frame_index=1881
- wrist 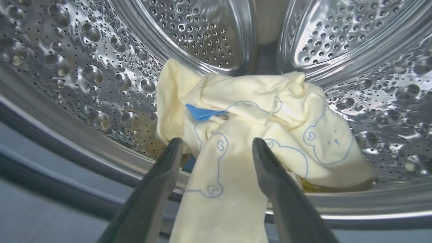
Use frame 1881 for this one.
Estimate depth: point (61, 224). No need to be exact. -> ~0.10 m
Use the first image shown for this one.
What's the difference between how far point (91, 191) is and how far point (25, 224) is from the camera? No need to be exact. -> ~0.03 m
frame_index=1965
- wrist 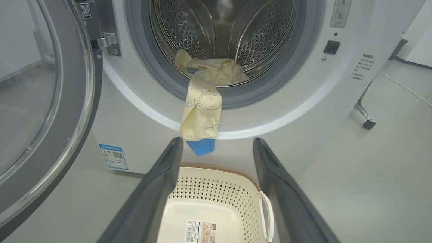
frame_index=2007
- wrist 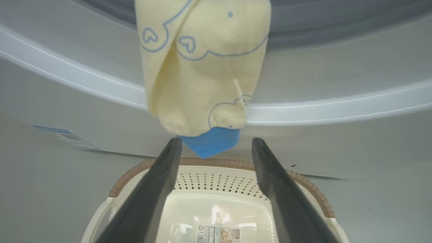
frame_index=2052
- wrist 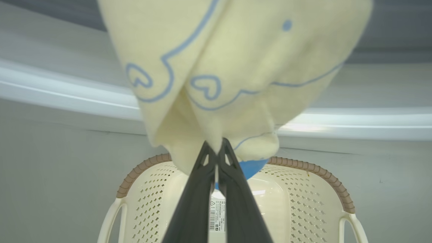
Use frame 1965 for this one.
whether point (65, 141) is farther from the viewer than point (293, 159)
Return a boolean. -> false
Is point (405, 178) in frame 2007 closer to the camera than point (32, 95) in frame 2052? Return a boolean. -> false
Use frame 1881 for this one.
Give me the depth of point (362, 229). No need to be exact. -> ~0.12 m
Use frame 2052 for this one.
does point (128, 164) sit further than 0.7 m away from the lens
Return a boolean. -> false
